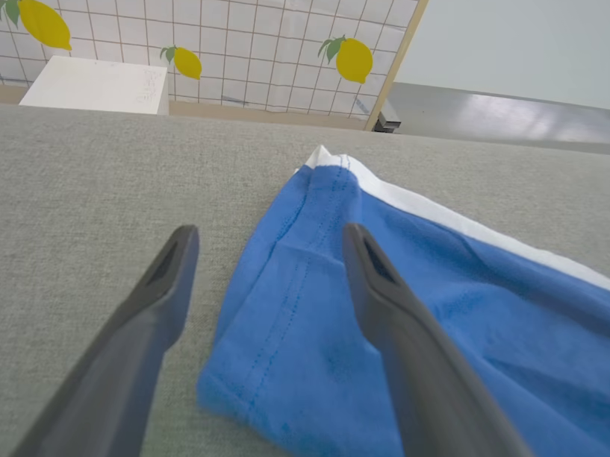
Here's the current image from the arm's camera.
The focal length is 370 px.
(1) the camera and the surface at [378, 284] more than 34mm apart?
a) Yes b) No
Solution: a
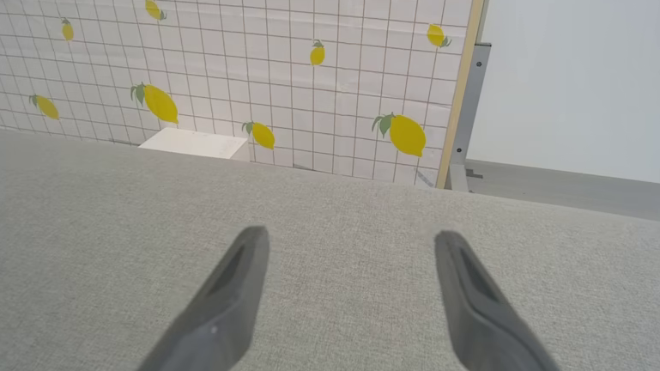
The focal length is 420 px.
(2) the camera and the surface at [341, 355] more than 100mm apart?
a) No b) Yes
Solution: b
